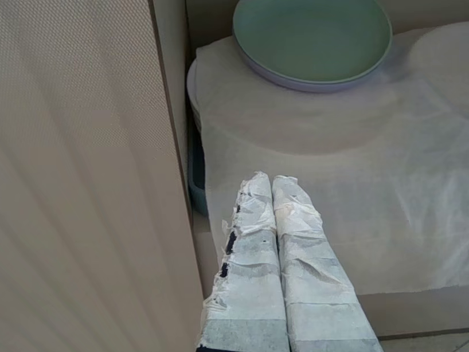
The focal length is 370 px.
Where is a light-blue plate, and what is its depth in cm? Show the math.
Pixel: (314, 42)
Edges: (239, 46), (389, 46)
Size in the image = 389 − 239 = 150 px
True size ≈ 18.6 cm
Distance = focal length × true size ÷ size in the image = 370 × 18.6 ÷ 150 = 45.9 cm
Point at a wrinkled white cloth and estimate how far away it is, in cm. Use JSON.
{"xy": [444, 158], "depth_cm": 38.3}
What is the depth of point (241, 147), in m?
0.36
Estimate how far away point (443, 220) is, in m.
0.40
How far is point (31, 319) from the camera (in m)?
0.47
